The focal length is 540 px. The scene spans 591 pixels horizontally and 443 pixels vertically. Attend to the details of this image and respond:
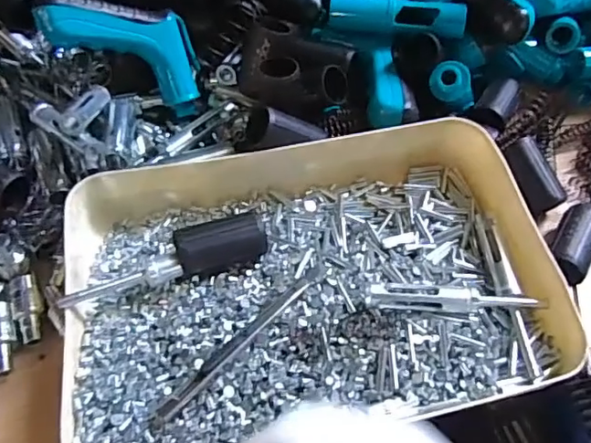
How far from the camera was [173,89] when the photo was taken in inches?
19.05

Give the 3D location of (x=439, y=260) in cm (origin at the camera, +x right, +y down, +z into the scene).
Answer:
(11.2, 3.0, 40.9)

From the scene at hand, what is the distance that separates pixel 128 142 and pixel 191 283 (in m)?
0.145

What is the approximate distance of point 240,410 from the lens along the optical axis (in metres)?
0.322

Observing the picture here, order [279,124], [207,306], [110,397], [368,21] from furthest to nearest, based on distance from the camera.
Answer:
[368,21] → [279,124] → [207,306] → [110,397]

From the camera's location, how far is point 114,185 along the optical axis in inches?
16.74

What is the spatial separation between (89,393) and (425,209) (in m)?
0.277

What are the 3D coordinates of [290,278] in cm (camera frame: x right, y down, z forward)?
(-0.2, 4.0, 38.6)

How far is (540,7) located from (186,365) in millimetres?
427

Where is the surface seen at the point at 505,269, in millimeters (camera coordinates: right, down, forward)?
(154, 35, 388)

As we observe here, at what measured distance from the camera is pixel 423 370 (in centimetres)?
33.9

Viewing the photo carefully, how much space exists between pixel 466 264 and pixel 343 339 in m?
0.122

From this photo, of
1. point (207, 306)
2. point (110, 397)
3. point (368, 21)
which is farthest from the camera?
point (368, 21)

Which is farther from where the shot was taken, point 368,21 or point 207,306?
point 368,21

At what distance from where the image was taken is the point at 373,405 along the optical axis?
32.7 cm

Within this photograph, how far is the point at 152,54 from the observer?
18.44 inches

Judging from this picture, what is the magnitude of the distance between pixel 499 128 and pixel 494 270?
0.149m

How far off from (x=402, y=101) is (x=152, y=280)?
0.245m

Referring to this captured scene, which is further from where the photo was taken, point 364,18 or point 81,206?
point 364,18

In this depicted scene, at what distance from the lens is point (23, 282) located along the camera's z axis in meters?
0.409

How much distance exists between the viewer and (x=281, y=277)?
1.272ft

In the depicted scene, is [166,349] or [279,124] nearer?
[166,349]

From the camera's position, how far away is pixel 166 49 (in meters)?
0.472
